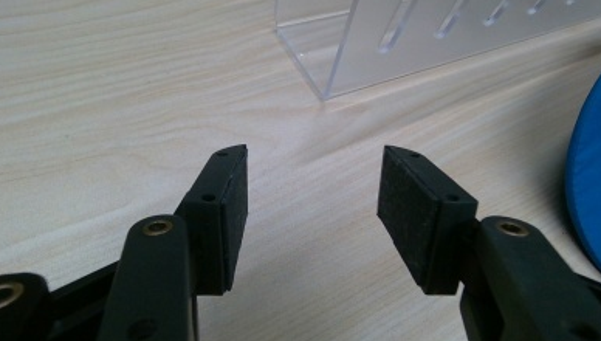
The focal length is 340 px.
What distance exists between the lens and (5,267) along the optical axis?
0.122 meters

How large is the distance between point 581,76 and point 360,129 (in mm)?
182

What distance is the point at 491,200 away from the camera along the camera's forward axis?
17.4cm

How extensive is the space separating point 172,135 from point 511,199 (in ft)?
0.578

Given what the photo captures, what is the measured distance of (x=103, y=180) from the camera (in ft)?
0.477

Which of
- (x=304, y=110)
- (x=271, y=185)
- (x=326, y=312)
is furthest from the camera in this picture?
(x=304, y=110)

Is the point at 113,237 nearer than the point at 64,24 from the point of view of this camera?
Yes

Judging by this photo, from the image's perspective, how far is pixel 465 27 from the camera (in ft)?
0.628

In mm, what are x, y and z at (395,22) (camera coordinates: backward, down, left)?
(-158, -69, -44)

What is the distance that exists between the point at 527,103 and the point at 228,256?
223 millimetres

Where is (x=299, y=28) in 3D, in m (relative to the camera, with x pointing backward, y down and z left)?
(-0.218, -0.092, 0.001)

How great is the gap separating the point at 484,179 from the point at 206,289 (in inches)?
6.23

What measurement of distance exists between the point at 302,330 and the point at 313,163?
0.251ft

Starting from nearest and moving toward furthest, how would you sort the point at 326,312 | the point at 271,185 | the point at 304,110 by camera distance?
1. the point at 326,312
2. the point at 271,185
3. the point at 304,110

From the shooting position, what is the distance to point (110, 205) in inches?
5.52

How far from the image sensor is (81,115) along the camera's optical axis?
0.160 meters

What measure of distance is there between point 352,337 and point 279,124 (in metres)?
0.105

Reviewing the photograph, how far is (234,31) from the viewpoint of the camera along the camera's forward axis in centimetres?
20.8

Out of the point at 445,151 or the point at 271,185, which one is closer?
the point at 271,185

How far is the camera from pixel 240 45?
20.2cm

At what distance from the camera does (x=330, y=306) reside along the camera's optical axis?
0.439ft

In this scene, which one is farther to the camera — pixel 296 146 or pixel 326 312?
pixel 296 146

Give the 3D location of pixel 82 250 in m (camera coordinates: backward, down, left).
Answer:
(-0.129, 0.031, 0.086)
